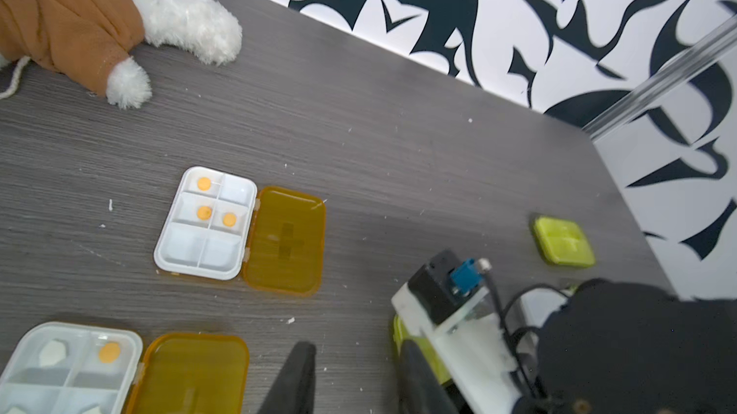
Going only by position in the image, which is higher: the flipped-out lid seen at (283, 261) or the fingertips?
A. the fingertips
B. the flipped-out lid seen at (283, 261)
B.
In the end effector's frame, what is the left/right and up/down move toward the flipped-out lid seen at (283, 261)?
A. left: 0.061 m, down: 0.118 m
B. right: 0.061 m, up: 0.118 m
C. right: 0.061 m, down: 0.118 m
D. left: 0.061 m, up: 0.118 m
A.
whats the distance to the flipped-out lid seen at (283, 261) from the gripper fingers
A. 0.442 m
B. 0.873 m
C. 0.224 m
C.
